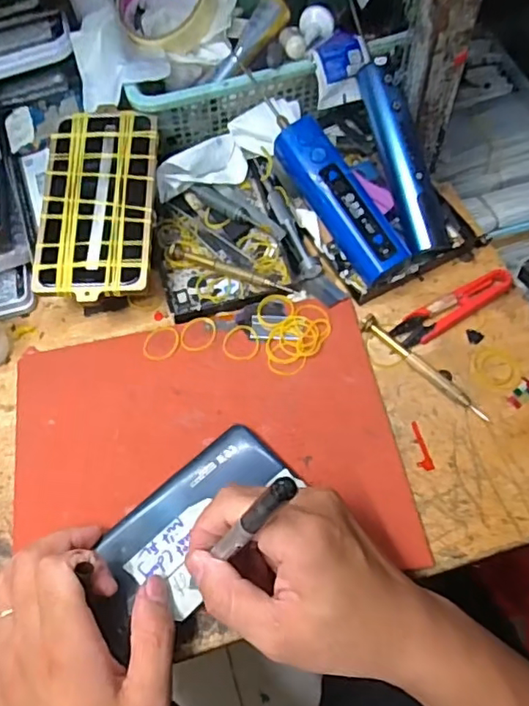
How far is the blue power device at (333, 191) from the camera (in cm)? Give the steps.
Opposite edges: (278, 116), (391, 272)
True size across the line of sight ≈ 14.4 cm
Size in pixels = sqrt((391 - 278)^2 + (272 - 116)^2) = 193 px
Focal length ≈ 580 px
Distance = focal length * true size / size in pixels = 580 * 14.4 / 193 = 43.3 cm
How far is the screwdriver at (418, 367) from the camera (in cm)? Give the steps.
Opposite edges: (364, 319), (487, 422)
True size across the line of sight ≈ 11.2 cm
Size in pixels = sqrt((487 - 364)^2 + (422 - 319)^2) = 160 px
Distance = focal length * true size / size in pixels = 580 * 11.2 / 160 = 40.6 cm
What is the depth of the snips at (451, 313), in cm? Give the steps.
Opposite edges: (396, 340), (511, 274)
True size across the line of sight ≈ 9.7 cm
Size in pixels = sqrt((511 - 396)^2 + (340 - 274)^2) = 133 px
Distance = focal length * true size / size in pixels = 580 * 9.7 / 133 = 42.3 cm
